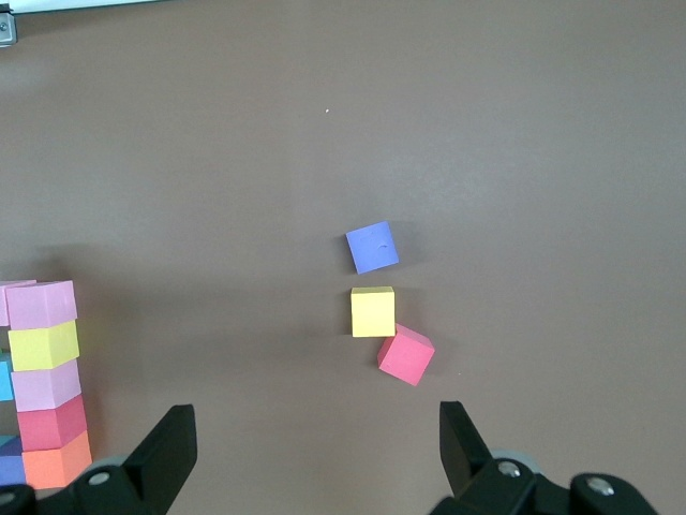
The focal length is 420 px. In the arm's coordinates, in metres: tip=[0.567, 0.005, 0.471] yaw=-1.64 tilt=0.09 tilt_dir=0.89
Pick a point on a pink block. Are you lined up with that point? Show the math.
Pink block: pixel (405, 353)
Going straight down, the gripper lands at: (357, 277)
Offset right in the picture ≈ 0.068 m
Offset up in the picture ≈ -0.103 m
Picture right, in the arm's axes = (cos(yaw), sin(yaw)) = (cos(-1.64), sin(-1.64)) = (-0.069, -0.998)
Picture up, in the arm's axes = (-sin(yaw), cos(yaw)) = (0.998, -0.069)
Move = offset right × picture right + offset up × picture up = 0.068 × (-0.069, -0.998) + (-0.103) × (0.998, -0.069) = (-0.107, -0.061) m
New position = tip + move = (0.567, 0.005) + (-0.107, -0.061) = (0.460, -0.056) m
Distance to move = √((-0.107)² + (-0.061)²) = 0.123 m
Lined up (within 0.02 m)? 0.123 ≥ 0.02, so no
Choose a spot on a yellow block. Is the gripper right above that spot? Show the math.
Yellow block: pixel (372, 303)
Going straight down, the gripper lands at: (357, 277)
Offset right in the picture ≈ 0.022 m
Offset up in the picture ≈ -0.030 m
Picture right, in the arm's axes = (cos(yaw), sin(yaw)) = (cos(-1.64), sin(-1.64)) = (-0.069, -0.998)
Picture up, in the arm's axes = (-sin(yaw), cos(yaw)) = (0.998, -0.069)
Move = offset right × picture right + offset up × picture up = 0.022 × (-0.069, -0.998) + (-0.030) × (0.998, -0.069) = (-0.031, -0.020) m
New position = tip + move = (0.567, 0.005) + (-0.031, -0.020) = (0.536, -0.015) m
Distance to move = √((-0.031)² + (-0.020)²) = 0.037 m
Lined up (within 0.02 m)? 0.037 ≥ 0.02, so no
